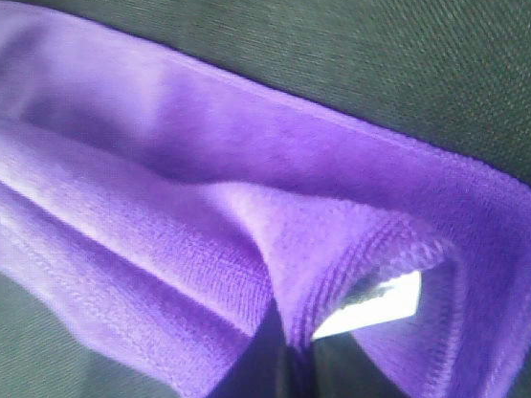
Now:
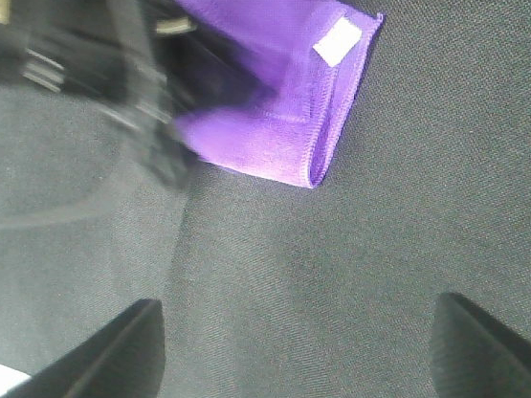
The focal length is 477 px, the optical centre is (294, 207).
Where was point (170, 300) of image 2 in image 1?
out of view
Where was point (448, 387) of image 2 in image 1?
on the gripper
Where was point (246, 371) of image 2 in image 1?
out of view
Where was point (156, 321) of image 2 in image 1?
on the gripper
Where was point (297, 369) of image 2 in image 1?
out of view
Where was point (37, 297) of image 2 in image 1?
out of view
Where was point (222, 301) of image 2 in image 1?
out of view
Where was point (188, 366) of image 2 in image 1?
out of view
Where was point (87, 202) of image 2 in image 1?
out of view
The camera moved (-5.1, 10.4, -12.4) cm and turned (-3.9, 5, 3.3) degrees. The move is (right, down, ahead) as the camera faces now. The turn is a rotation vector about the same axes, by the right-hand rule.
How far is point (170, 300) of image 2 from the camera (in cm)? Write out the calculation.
In image 1: out of view, so can't triangulate
Depth ~ 38.9 cm
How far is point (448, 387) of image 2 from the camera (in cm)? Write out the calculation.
In image 1: it moves with the camera, so can't triangulate
Depth ~ 11.1 cm
